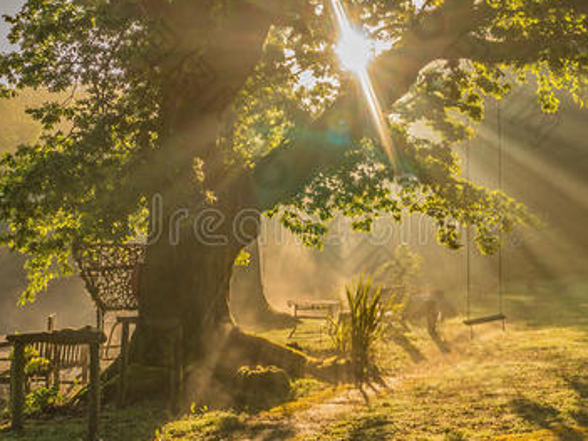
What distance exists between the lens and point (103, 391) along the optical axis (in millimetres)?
8677

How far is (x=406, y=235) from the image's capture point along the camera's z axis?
32.3m

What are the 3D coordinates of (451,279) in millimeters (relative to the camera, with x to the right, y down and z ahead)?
(6754, 2506, 28562)

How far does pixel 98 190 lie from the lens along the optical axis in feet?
25.9

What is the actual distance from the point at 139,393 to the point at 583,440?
17.5ft

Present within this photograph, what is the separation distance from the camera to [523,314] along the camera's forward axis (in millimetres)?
17888

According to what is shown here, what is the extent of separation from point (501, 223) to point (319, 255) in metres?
22.4

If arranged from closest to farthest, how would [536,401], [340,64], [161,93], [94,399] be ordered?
[94,399]
[536,401]
[161,93]
[340,64]

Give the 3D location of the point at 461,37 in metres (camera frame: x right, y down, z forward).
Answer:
(2.42, -2.64, 9.56)

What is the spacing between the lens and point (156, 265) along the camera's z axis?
955 centimetres

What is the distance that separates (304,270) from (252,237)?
74.8 ft

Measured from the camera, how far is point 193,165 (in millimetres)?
8368

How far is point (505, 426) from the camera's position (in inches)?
258

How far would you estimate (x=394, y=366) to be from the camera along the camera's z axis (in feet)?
36.5

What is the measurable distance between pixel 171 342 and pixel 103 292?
1.49m

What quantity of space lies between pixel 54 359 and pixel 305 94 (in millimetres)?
6955

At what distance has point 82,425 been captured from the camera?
748 centimetres

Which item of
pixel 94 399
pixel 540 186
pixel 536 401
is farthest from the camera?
pixel 540 186

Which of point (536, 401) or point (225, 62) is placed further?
point (225, 62)

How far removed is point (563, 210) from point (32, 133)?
32.4 metres

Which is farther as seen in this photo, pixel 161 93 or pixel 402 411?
pixel 161 93

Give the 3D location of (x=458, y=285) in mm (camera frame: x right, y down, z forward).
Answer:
(6731, 2671, 27299)

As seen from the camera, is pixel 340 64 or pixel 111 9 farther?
pixel 340 64
